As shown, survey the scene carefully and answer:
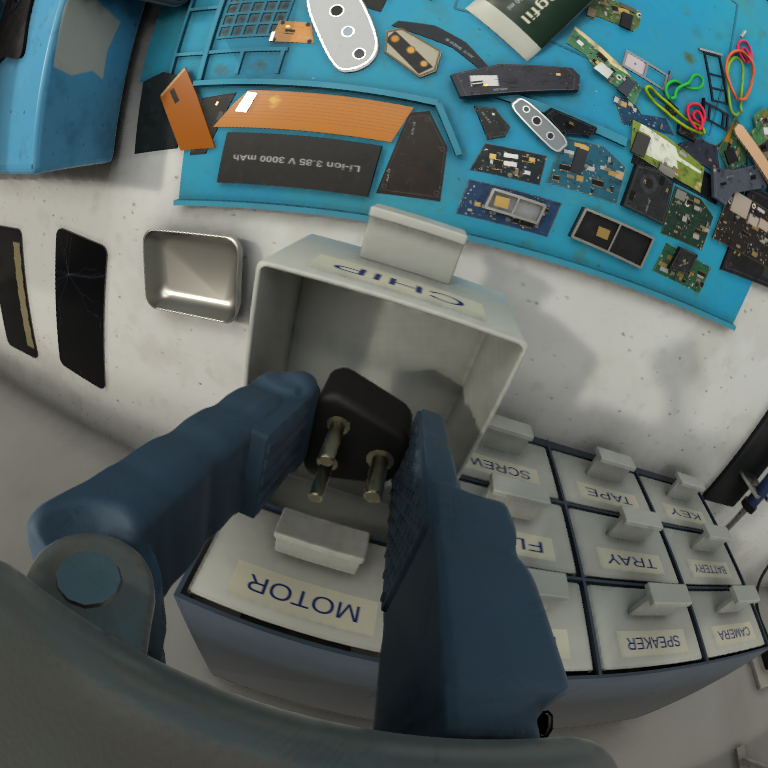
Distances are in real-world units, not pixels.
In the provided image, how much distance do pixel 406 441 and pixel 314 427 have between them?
3.1 cm

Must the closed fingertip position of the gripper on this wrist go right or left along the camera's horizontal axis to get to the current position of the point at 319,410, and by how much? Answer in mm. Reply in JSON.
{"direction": "left", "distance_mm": 28}

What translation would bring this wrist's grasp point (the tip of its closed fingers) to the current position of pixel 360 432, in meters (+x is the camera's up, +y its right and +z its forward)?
(0.007, -0.015, -0.018)

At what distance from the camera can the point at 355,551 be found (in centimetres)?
13.7

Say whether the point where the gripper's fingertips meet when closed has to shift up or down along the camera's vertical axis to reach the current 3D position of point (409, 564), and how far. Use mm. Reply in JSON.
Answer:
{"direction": "down", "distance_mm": 17}

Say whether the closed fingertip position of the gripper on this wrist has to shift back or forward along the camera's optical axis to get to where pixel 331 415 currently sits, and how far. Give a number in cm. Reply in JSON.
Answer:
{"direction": "back", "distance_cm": 2.0}

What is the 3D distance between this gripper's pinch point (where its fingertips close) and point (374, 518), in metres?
0.099

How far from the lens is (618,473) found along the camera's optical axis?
0.812ft

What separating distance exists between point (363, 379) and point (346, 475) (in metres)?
0.035

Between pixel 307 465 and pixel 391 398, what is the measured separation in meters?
0.039

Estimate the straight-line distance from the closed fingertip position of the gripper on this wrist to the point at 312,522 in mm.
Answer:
47

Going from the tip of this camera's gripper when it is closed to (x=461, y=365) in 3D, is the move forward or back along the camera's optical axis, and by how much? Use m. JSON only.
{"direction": "forward", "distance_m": 0.034}

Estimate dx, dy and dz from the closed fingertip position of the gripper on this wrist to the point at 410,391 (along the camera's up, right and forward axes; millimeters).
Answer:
(19, 6, 45)

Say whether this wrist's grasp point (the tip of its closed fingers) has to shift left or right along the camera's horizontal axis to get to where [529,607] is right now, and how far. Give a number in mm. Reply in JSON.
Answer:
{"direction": "right", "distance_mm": 17}

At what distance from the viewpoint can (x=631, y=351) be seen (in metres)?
0.228

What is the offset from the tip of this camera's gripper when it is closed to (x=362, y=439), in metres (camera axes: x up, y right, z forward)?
(0.004, -0.014, -0.016)

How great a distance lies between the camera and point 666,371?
0.231 m

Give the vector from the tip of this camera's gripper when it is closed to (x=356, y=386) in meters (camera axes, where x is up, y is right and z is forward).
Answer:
(0.022, -0.016, -0.015)

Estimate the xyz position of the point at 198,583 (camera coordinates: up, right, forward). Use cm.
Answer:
(-7.8, -7.3, 12.4)

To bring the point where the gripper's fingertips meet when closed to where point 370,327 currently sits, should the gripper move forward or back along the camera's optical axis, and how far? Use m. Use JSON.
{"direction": "forward", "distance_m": 0.031}
